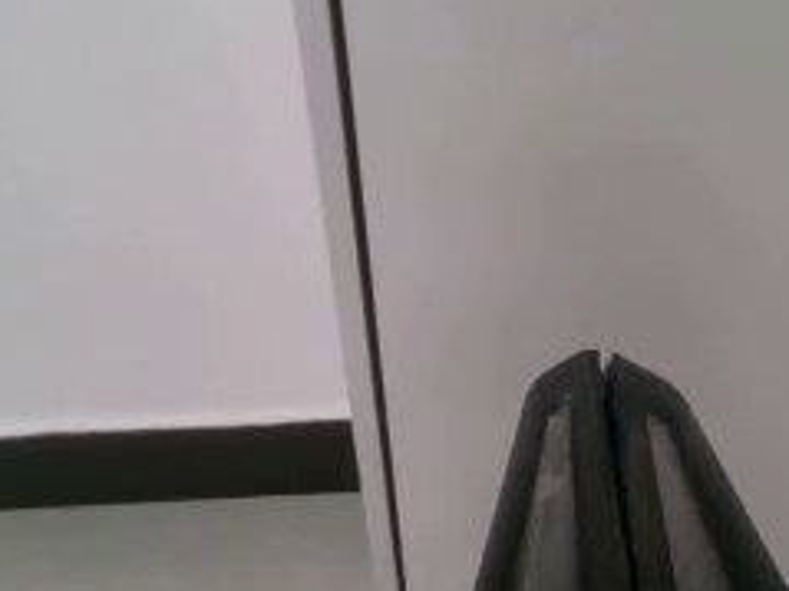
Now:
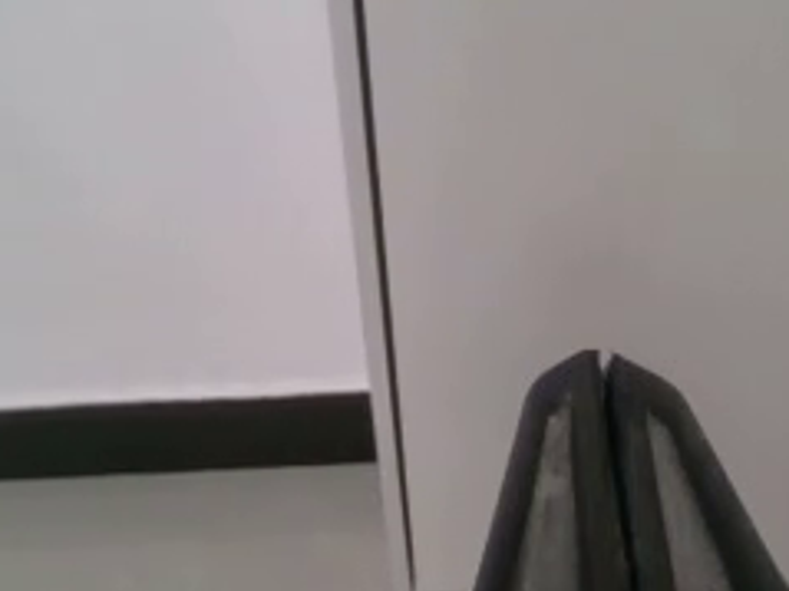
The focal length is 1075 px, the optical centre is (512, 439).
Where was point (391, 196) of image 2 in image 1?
[375, 266]
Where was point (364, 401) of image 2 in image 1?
[347, 426]
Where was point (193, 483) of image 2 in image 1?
[166, 517]
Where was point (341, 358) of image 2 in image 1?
[324, 384]
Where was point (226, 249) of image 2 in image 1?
[196, 265]
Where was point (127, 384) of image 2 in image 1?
[89, 411]
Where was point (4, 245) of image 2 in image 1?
out of view
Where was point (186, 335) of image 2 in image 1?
[154, 358]
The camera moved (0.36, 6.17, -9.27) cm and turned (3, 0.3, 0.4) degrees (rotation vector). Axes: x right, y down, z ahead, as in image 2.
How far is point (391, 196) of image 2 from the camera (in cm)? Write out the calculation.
Match in image 1: (375, 266)
Lens distortion: small
Without the rotation = (375, 266) rotated by (-3, -0.3, -0.4) degrees = (369, 324)
Parallax in y = 324 - 196 = 128 px
Pixels from centre = 324 - 439 = -115 px
Depth = (focal length · move down - pixels from centre · move ahead) / parallax = (1075 · 6.17 - (-115) · (-9.27)) / 128 = (6632.75 - 1066.05) / 128 = 5566.7 / 128 = 43.5 cm
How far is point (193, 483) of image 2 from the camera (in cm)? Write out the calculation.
Match in image 1: (166, 517)
Lens distortion: small
Without the rotation = (166, 517) rotated by (-3, -0.3, -0.4) degrees = (159, 576)
Parallax in y = 576 - 483 = 93 px
Pixels from centre = 576 - 439 = 137 px
Depth = (focal length · move down - pixels from centre · move ahead) / parallax = (1075 · 6.17 - 137 · (-9.27)) / 93 = (6632.75 - (-1269.99)) / 93 = 7902.74 / 93 = 85.0 cm
